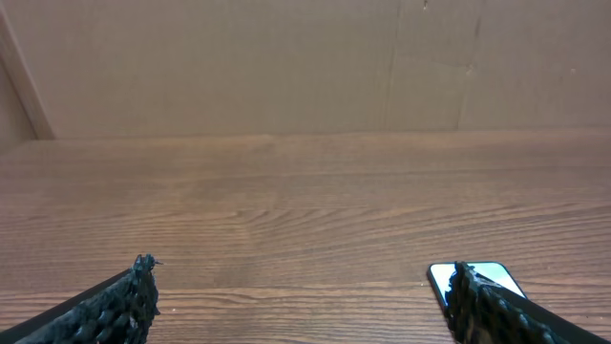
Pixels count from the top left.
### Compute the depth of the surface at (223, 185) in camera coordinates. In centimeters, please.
46.6

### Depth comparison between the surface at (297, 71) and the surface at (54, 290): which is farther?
surface at (297, 71)

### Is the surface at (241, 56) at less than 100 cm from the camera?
Yes

